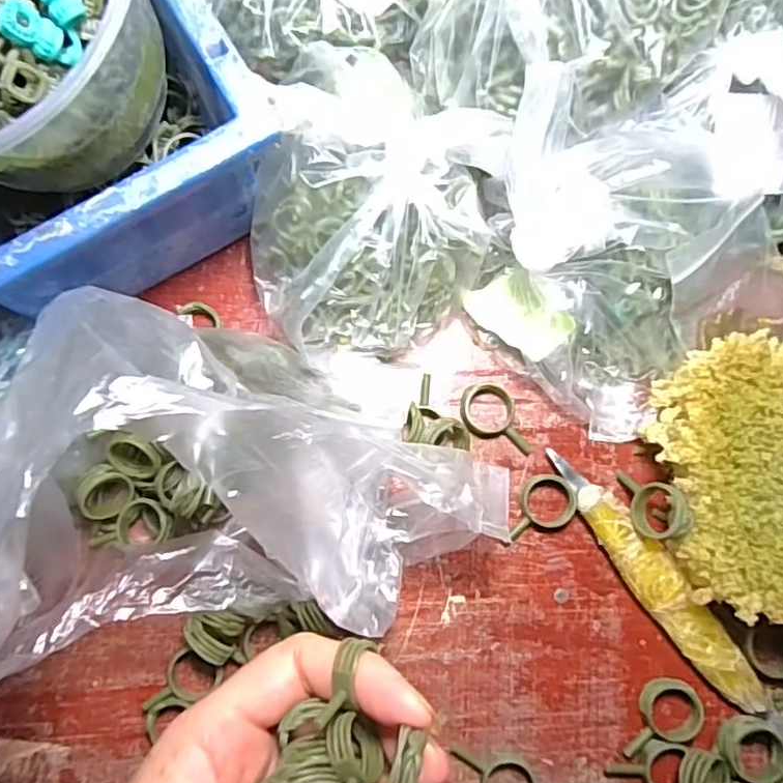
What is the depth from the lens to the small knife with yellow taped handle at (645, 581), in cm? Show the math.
Edge pixels: (554, 450), (751, 713)
Actual size across the view ≈ 12.6 cm
Apparent size = √((751 - 554)² + (713 - 450)²) = 329 px
Focal length ≈ 620 px
Depth = focal length × actual size / apparent size = 620 × 12.6 / 329 = 23.7 cm
